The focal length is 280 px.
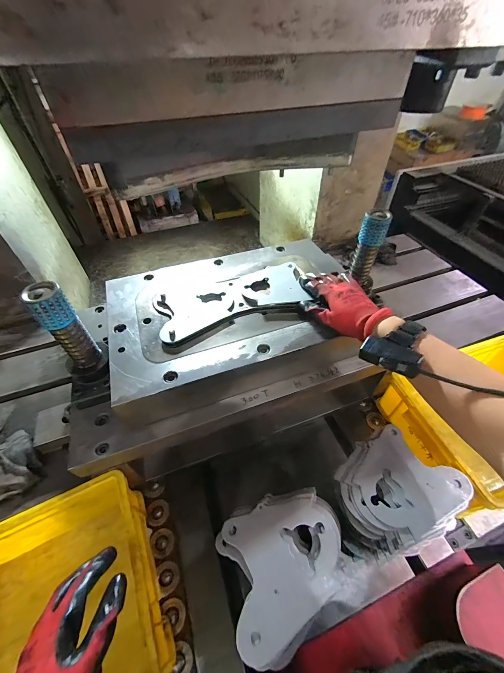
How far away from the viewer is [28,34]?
12.8 centimetres

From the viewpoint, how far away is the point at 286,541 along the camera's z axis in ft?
1.193

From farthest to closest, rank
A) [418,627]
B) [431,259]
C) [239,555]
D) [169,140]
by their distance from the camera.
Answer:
[431,259]
[418,627]
[239,555]
[169,140]

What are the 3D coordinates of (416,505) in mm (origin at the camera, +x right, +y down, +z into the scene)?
(232, 238, 390)

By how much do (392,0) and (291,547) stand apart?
0.516m

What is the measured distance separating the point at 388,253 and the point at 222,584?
3.803ft

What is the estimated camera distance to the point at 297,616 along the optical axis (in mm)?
328

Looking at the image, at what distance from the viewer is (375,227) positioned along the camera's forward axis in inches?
20.27

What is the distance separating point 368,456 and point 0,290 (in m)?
1.090

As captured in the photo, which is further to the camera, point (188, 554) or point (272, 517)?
point (188, 554)

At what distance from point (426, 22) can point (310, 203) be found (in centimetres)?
92.7

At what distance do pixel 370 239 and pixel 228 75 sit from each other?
38.8cm

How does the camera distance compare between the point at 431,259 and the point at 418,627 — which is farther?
the point at 431,259

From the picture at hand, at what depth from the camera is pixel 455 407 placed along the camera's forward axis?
331 mm

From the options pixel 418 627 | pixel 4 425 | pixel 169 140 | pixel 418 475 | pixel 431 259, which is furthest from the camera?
pixel 431 259

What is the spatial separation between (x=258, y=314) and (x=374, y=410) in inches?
15.91

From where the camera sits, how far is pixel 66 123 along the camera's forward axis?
0.707ft

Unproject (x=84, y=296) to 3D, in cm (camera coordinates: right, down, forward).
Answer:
(-76.1, -18.1, 125.8)

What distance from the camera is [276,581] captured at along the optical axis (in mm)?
342

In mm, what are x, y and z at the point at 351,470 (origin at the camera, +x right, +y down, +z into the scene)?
(148, 199, 412)

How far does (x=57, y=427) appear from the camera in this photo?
24.56 inches

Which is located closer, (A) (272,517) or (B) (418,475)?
(A) (272,517)

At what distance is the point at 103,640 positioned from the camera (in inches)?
11.30
